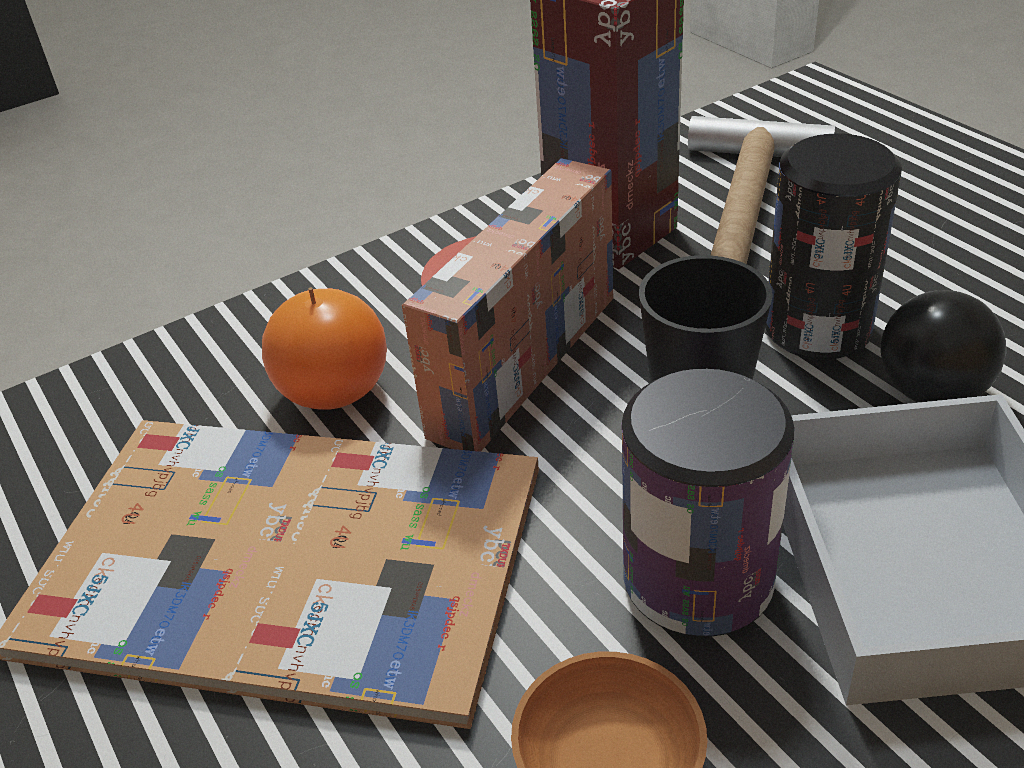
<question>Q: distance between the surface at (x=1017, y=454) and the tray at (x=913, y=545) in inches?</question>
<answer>~2.9 inches</answer>
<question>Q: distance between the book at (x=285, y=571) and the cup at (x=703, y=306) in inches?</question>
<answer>~10.5 inches</answer>
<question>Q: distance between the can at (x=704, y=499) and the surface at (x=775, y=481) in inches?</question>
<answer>~1.3 inches</answer>
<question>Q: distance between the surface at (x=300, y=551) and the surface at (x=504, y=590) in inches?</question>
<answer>~4.3 inches</answer>
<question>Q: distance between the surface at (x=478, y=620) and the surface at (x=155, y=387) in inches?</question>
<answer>~11.6 inches</answer>
